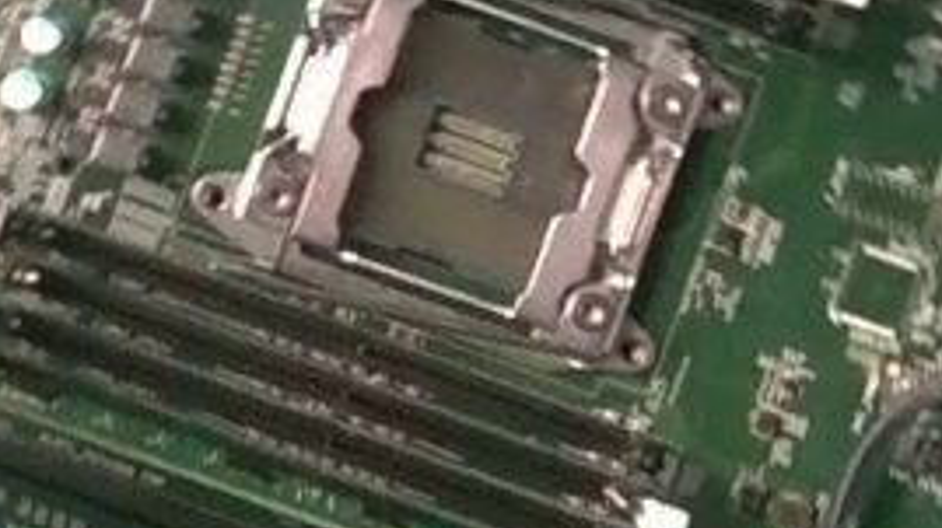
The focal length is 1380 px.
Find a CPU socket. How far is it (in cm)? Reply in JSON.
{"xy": [471, 152], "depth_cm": 29.4}
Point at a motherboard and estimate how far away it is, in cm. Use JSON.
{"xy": [400, 152], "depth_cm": 29.3}
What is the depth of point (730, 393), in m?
0.294
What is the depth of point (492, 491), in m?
0.289
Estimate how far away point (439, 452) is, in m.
0.292
